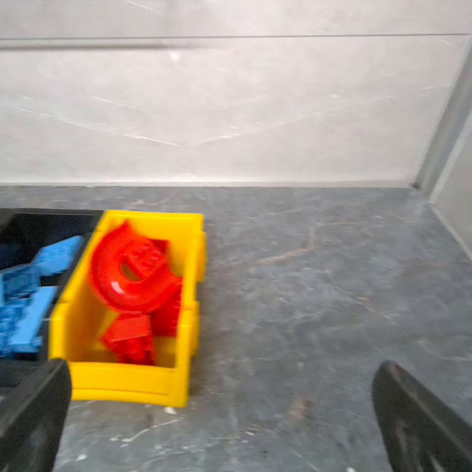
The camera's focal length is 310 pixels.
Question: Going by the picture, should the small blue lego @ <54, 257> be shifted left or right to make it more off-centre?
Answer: left

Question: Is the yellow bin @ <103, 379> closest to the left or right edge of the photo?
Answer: left

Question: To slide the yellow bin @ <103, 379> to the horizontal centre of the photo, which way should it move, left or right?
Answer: right

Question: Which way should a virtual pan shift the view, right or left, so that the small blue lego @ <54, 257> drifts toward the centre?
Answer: left

